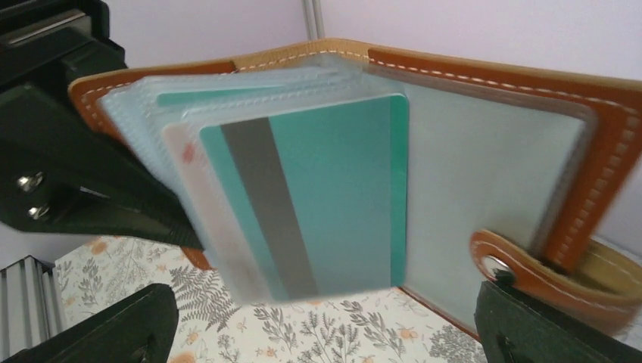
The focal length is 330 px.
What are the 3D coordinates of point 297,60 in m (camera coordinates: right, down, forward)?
(-0.007, -0.035, 0.091)

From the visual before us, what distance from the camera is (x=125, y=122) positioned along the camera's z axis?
0.101 meters

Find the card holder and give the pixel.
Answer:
(591, 144)

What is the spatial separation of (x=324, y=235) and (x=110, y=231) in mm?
88

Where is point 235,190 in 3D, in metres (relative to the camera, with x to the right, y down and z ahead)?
(-0.027, 0.002, 0.101)

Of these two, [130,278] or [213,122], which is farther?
[130,278]

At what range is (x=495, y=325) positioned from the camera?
8.7cm

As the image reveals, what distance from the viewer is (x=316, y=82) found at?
8.8 cm

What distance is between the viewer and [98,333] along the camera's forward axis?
0.066 m

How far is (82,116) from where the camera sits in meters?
0.106

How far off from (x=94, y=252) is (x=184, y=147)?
65.9 centimetres

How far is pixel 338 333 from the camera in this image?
1.458 ft

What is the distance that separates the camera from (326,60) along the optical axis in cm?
9.1

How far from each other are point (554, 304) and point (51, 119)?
0.152 m

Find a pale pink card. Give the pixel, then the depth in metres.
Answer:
(189, 196), 0.104 metres

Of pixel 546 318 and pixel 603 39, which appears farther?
pixel 603 39

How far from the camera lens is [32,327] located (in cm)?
51.0

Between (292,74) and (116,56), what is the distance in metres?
0.080

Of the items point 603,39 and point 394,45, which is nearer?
point 603,39

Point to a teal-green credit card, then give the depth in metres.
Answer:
(332,188), 0.103 metres

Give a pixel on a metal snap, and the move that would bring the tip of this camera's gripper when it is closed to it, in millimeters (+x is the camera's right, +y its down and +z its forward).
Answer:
(495, 263), offset (47, -11, -4)
